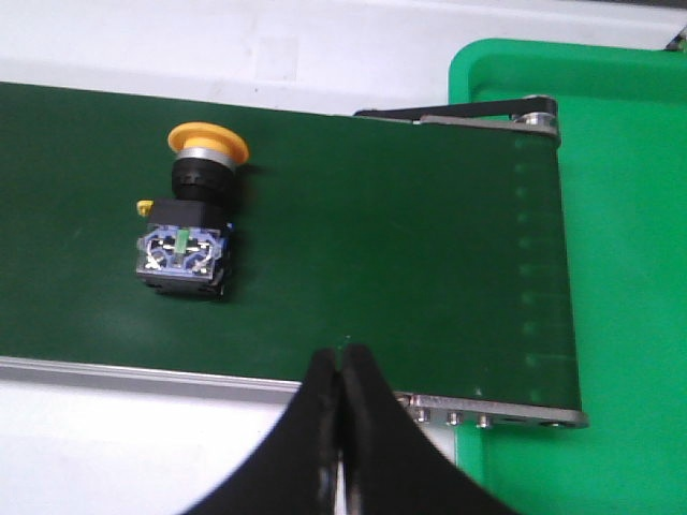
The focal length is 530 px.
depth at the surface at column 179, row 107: 294 millimeters
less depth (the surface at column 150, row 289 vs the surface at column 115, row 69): the surface at column 150, row 289
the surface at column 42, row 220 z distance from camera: 263 millimeters
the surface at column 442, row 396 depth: 238 millimeters
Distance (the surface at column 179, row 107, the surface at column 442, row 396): 205 millimeters
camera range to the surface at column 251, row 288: 255 millimeters
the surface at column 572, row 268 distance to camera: 341 millimeters
